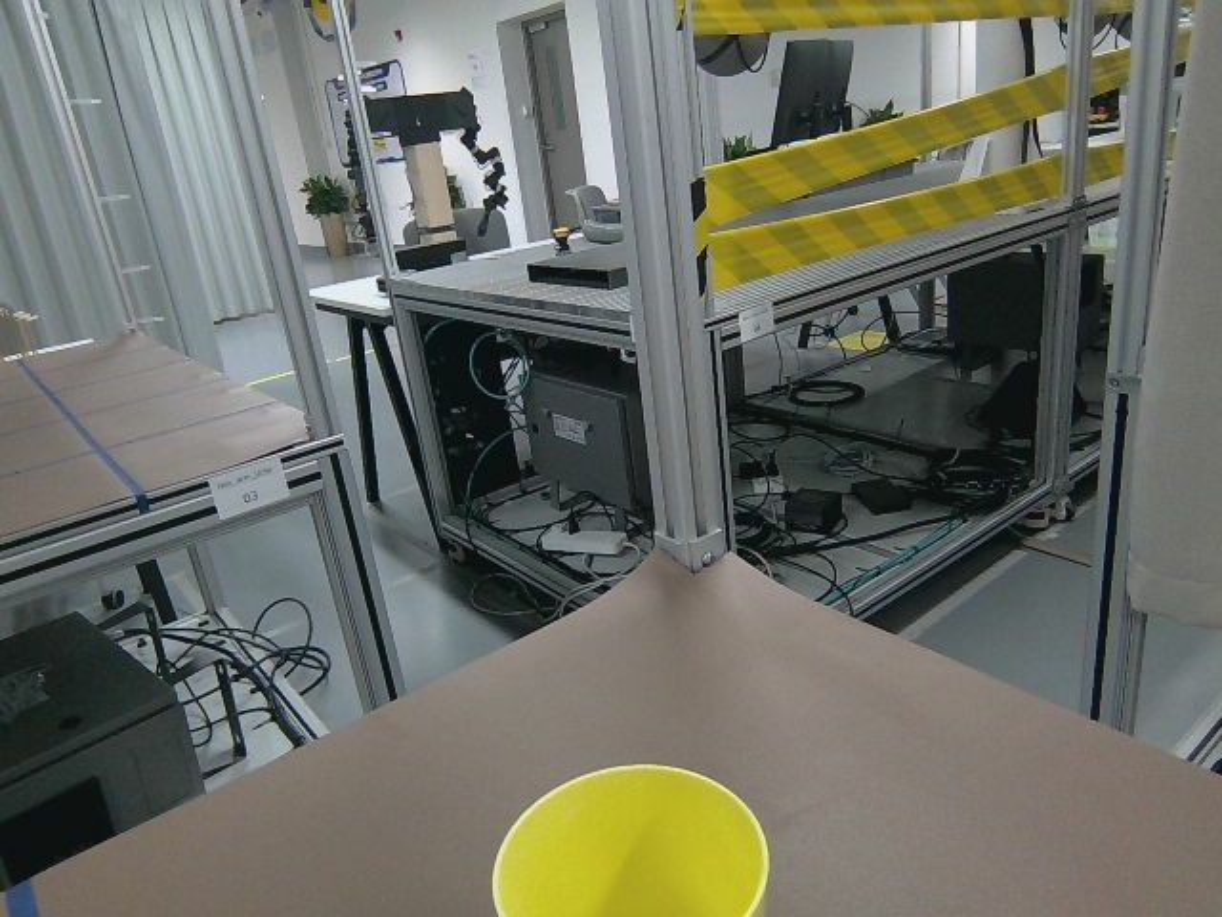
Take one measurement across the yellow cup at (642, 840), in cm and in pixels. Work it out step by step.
True size: about 7.7 cm
Edges: (505, 840), (764, 840)
Apparent size = 764 - 505 = 259 px
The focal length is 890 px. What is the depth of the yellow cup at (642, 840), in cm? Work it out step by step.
Distance from the camera = focal length * true size / apparent size = 890 * 7.7 / 259 = 26.5 cm
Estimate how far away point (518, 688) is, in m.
0.483
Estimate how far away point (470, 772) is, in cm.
42.6
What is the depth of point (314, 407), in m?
1.040
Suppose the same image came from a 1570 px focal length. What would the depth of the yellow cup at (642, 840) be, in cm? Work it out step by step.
Distance from the camera = focal length * true size / apparent size = 1570 * 7.7 / 259 = 46.7 cm
